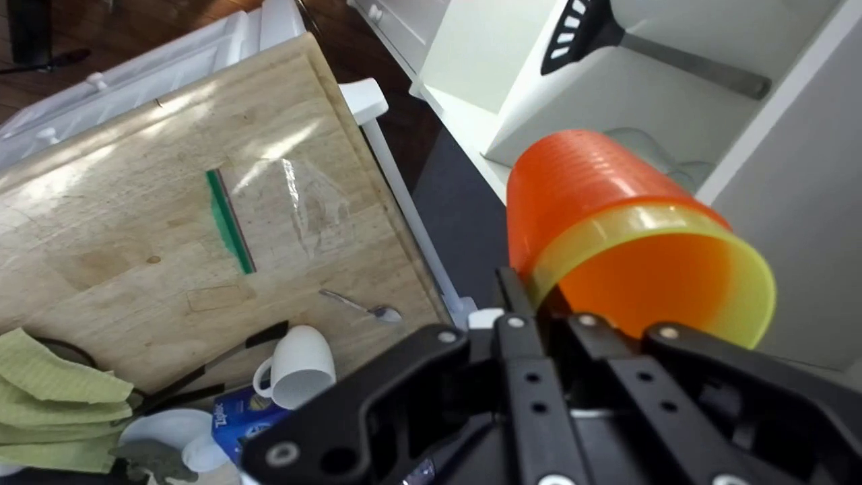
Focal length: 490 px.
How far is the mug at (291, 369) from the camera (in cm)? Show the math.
Real size ≈ 10.2 cm
Opposite edges: (270, 384), (328, 345)
Size in the image = sqrt((328 - 270)^2 + (384 - 345)^2) = 70 px
Depth = focal length * real size / size in the image = 490 * 10.2 / 70 = 71.4 cm
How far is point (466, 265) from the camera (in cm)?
192.8
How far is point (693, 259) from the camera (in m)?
0.179
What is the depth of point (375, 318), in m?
0.840
